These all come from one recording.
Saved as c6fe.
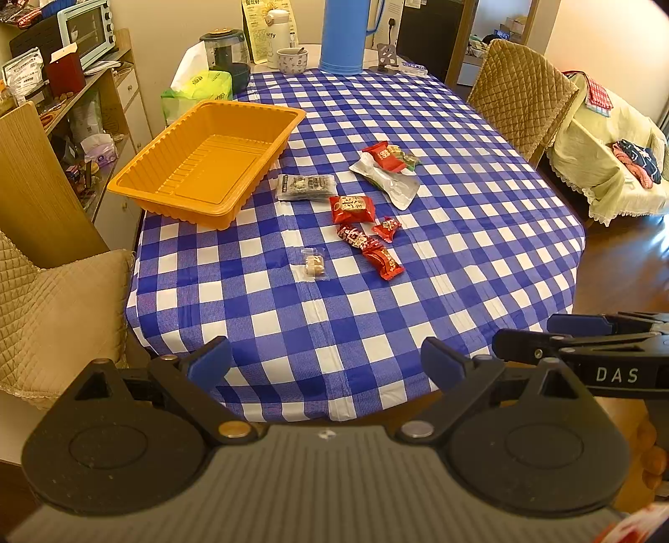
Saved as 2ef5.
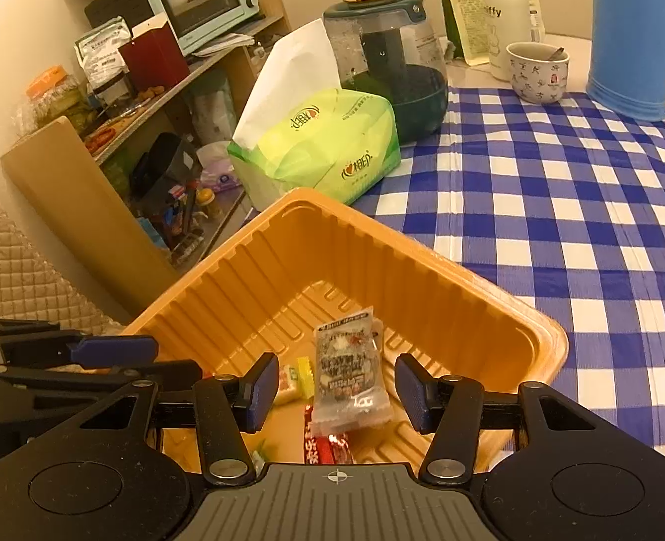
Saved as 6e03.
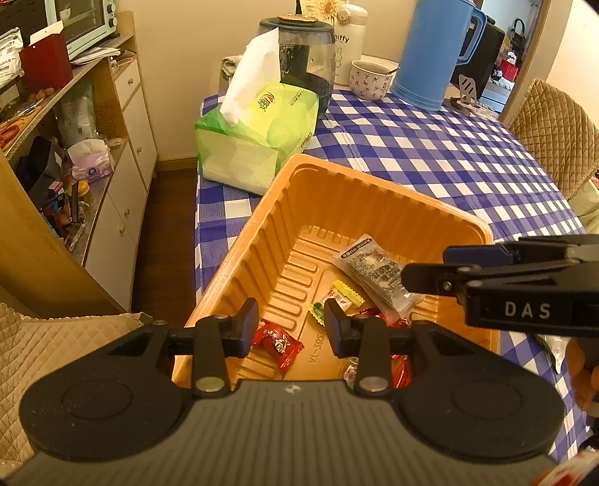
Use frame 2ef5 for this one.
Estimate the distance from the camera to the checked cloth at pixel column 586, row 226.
I'd estimate 261 millimetres.

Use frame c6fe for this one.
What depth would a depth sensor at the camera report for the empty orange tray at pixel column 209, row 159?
Roughly 489 millimetres.

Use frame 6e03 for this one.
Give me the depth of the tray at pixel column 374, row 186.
243 millimetres.

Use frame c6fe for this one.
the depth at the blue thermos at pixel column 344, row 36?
The blue thermos at pixel column 344, row 36 sits about 685 millimetres away.

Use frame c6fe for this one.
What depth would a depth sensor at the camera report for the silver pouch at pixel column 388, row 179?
Approximately 452 millimetres.

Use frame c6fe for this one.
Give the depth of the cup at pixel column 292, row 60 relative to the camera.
700 millimetres from the camera.

